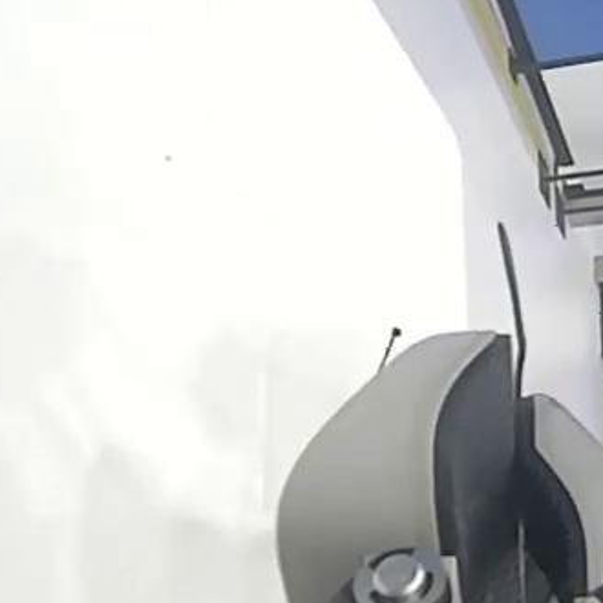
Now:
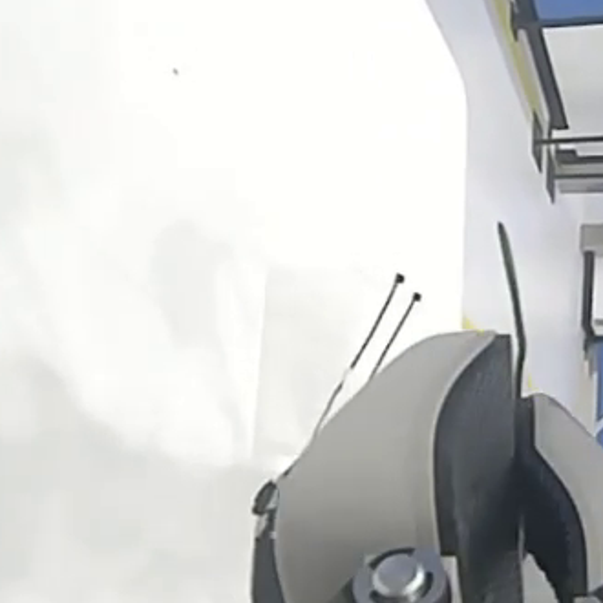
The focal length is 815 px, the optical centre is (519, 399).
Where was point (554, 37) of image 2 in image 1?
[552, 78]
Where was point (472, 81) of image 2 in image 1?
[467, 129]
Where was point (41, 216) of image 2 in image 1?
[54, 305]
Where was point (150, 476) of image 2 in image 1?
[173, 544]
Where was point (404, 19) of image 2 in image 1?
[398, 81]
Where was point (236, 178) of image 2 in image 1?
[241, 250]
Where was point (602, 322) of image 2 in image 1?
out of view
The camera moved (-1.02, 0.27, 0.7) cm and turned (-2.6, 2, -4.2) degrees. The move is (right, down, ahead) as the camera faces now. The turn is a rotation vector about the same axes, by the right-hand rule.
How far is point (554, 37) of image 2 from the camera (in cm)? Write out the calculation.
In image 1: (552, 78)
Lens distortion: small
With the camera's turn undone = (552, 78) rotated by (2.6, -2, 4.2) degrees = (549, 37)
Parallax in x = 549 - 554 = -5 px, too small to triangulate
Estimated depth ≈ 328.1 cm
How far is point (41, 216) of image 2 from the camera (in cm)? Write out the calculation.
In image 1: (54, 305)
Lens distortion: small
With the camera's turn undone = (54, 305) rotated by (2.6, -2, 4.2) degrees = (22, 229)
Parallax in x = 22 - 41 = -19 px
Pixels from centre = 22 - 519 = -497 px
Depth = (focal length * move right - pixels from centre * move ahead) / parallax = (815 * (-1.02) - (-497) * 0.7) / (-19) = (-831.3 - (-347.9)) / (-19) = -483.4 / (-19) = 25.4 cm
